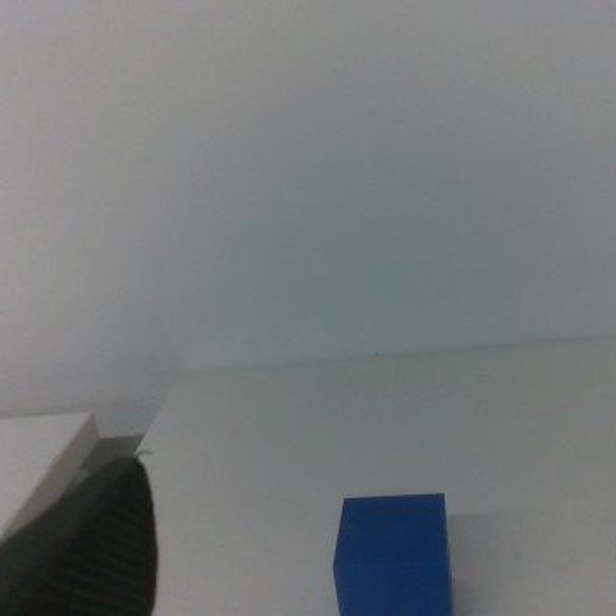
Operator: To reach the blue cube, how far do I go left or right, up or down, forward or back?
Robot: 0.9 cm to the right, 15.5 cm down and 17.3 cm forward
